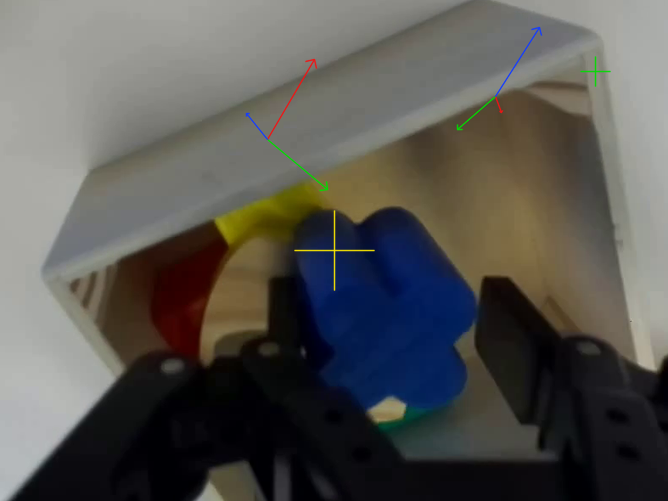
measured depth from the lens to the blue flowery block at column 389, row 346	143 mm
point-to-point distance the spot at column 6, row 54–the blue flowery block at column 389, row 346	132 mm
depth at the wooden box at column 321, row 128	147 mm
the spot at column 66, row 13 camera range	166 mm
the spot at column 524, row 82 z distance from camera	136 mm
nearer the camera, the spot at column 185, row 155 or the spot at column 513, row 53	the spot at column 513, row 53
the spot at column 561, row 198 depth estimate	184 mm
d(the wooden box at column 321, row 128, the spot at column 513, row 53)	45 mm
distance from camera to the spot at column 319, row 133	146 mm
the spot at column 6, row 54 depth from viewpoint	168 mm
